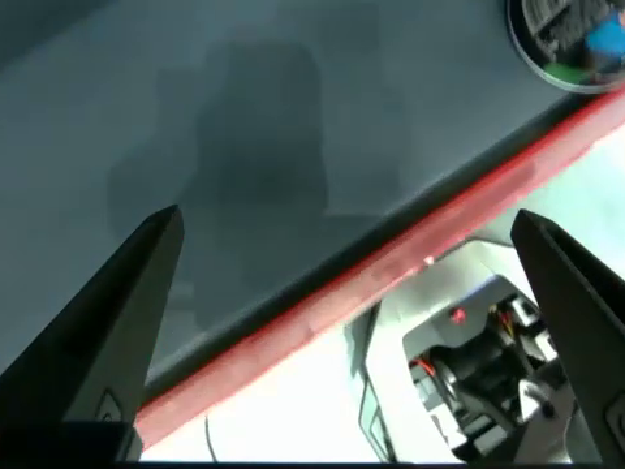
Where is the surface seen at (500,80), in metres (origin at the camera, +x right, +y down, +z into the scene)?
(0.078, -0.064, 0.174)

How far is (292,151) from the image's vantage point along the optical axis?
6.71 inches

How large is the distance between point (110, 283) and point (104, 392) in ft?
0.081

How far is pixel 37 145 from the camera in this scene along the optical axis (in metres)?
0.169

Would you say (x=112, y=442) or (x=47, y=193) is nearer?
(x=112, y=442)

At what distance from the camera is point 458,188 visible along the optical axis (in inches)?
6.79

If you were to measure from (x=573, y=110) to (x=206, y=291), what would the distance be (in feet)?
0.558

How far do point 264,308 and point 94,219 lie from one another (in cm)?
7.5

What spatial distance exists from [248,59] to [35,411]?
5.77 inches

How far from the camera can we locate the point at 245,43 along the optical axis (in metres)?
0.174

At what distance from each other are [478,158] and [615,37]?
0.058 m

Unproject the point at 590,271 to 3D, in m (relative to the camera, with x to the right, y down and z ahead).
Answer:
(0.066, 0.009, 0.099)

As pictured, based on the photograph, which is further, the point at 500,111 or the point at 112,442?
the point at 500,111

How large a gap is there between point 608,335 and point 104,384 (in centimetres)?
10.1

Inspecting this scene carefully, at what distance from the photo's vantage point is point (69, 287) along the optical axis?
0.165m

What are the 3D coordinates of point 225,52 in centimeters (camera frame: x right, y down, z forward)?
(-3.5, -7.4, 17.3)

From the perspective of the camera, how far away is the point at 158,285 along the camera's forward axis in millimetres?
110

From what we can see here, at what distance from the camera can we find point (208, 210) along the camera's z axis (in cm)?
16.8

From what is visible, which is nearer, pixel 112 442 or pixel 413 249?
pixel 112 442

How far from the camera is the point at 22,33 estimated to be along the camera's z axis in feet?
0.565

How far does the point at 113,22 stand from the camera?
17.3 cm
